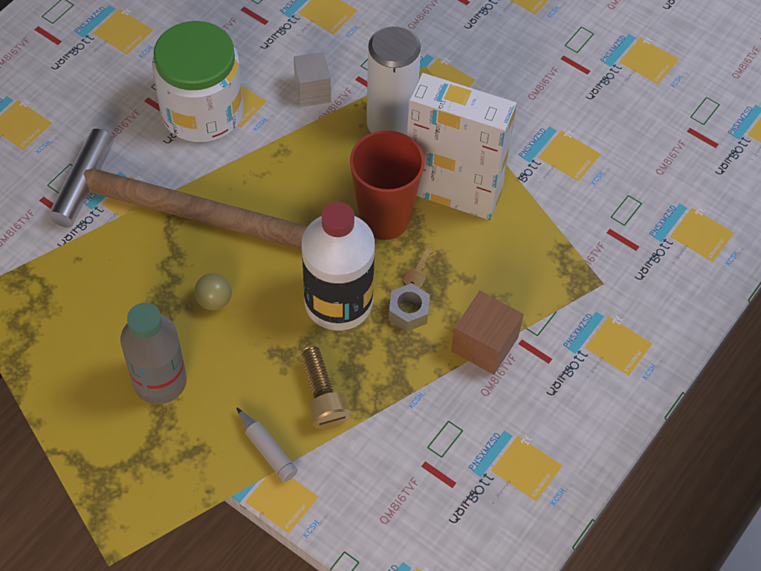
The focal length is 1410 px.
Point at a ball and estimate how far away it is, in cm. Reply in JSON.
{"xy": [212, 291], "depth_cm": 138.4}
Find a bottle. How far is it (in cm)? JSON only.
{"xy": [338, 268], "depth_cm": 130.9}
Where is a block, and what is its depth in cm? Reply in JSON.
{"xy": [487, 332], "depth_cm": 135.2}
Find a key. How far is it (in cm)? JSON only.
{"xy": [417, 273], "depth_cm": 143.6}
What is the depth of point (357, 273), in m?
1.321
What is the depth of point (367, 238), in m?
1.320
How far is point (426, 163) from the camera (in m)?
1.431
